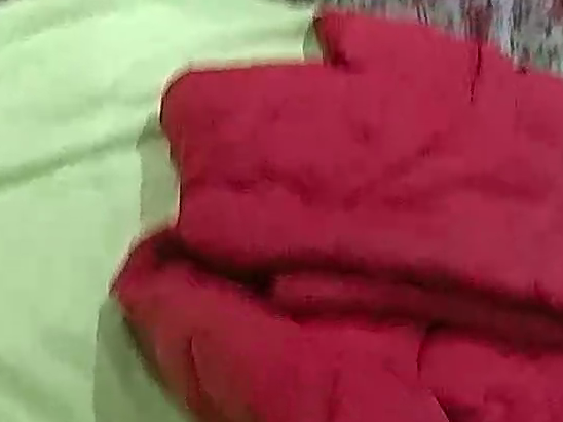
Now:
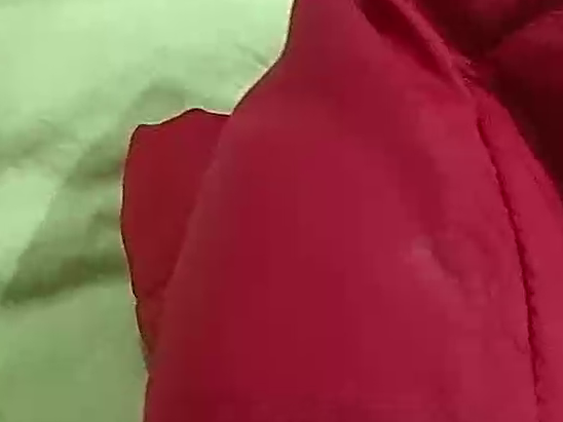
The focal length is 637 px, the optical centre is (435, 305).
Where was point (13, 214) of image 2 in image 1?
[107, 120]
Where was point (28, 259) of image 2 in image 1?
[117, 133]
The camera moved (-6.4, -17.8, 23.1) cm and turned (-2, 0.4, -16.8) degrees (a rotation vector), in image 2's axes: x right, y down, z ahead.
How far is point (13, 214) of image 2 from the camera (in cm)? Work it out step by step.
Same point in image 1: (107, 120)
Lens distortion: too large to triangulate
Estimated depth ≈ 15.1 cm
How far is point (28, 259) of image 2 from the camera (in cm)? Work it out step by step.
Same point in image 1: (117, 133)
Lens distortion: too large to triangulate
Estimated depth ≈ 15.1 cm
